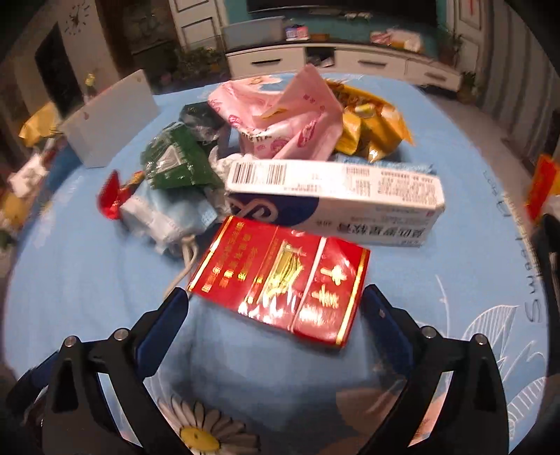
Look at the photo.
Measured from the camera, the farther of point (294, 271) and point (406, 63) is point (406, 63).
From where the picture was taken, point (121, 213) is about 13.7 centimeters away.
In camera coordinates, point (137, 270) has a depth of 15.1 centimeters.
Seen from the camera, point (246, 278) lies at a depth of 11.4 centimeters.
